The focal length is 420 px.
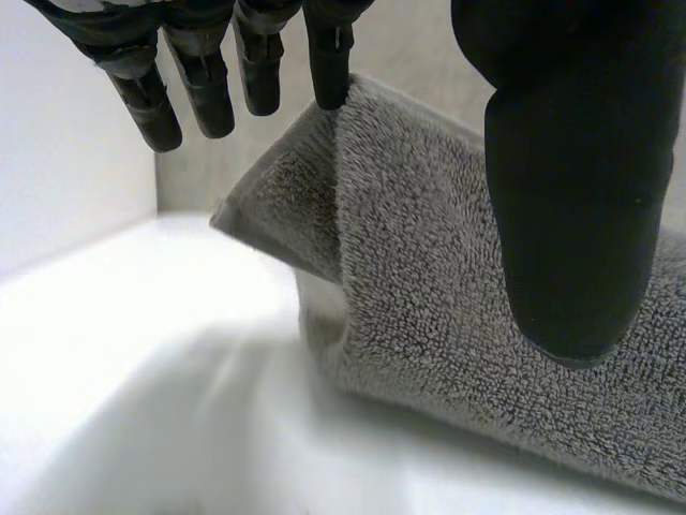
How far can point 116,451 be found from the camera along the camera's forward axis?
0.651 ft

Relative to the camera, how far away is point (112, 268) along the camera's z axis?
1.422 feet

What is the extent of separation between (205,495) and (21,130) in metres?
0.422

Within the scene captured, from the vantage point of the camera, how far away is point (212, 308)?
350mm

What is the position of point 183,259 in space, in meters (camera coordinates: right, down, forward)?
(-0.179, -0.002, 0.470)

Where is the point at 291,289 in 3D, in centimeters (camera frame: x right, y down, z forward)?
(-5.0, 2.7, 40.2)

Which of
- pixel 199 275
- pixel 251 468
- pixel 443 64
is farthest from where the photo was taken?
pixel 443 64

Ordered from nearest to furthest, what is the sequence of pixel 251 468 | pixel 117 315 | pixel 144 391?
pixel 251 468, pixel 144 391, pixel 117 315

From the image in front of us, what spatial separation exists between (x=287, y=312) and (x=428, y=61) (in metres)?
0.478

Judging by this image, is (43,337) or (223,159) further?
(223,159)

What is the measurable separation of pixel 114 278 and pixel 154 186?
0.318 metres

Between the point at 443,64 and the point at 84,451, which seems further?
the point at 443,64

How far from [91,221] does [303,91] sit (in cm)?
35.5

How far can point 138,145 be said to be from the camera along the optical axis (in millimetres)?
626

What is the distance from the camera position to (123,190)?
0.596 meters

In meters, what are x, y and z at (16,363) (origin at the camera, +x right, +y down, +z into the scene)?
(-0.207, 0.065, 0.264)

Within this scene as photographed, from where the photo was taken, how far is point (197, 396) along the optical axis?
23.9cm

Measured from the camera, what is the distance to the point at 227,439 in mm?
208

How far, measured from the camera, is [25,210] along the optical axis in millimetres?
425

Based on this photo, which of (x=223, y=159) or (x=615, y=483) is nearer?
(x=615, y=483)

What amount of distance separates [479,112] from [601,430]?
565mm

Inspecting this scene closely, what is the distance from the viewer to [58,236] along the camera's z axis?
47.0 cm

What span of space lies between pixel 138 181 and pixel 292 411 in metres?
0.532
